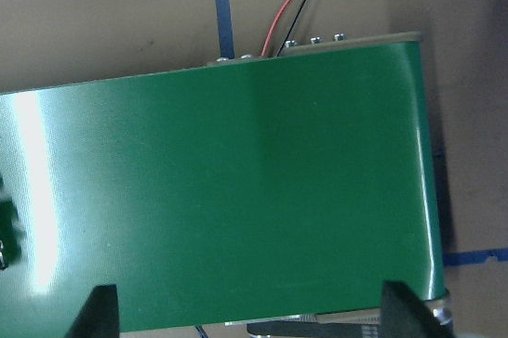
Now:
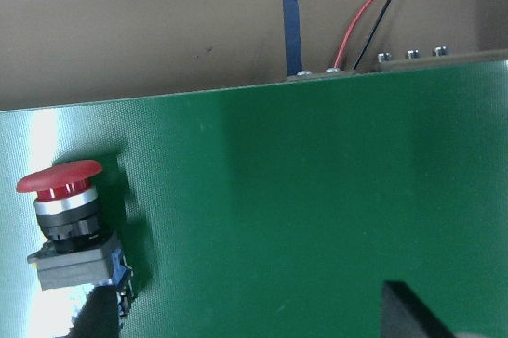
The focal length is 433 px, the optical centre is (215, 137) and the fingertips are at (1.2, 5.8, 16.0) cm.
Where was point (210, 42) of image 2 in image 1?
[152, 36]
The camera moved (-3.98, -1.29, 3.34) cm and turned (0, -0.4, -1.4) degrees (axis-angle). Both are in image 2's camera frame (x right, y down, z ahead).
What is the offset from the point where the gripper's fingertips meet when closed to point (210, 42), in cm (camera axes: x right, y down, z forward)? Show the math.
In image 1: (152, 36)
Lens distortion: small
Corrected for the turn = (152, 36) rotated by (0, 0.4, 1.4) degrees = (158, 35)
Disparity in x = 158 − 210 = -52 px
Pixels from centre = 158 − 215 = -57 px
Depth = (focal length × move right − pixels from centre × move ahead) ÷ disparity = (433 × (-3.98) − (-57) × 3.34) ÷ (-52) = (-1723.34 − (-190.38)) ÷ (-52) = -1532.96 ÷ (-52) = 29.5 cm
Right of the camera = (x − centre x) × depth ÷ focal length = (210 − 215) × 29.5 ÷ 433 = -0.3 cm
Down from the camera = (y − centre y) × depth ÷ focal length = (42 − 137) × 29.5 ÷ 433 = -6.5 cm
From the fingertips = (right, down, depth) − fingertips = (-0.3, -6.5, 29.5) − (1.2, 5.8, 16.0) = (-1.5, -12.3, 13.5) cm
If I closed now, would that point be between the fingertips? no
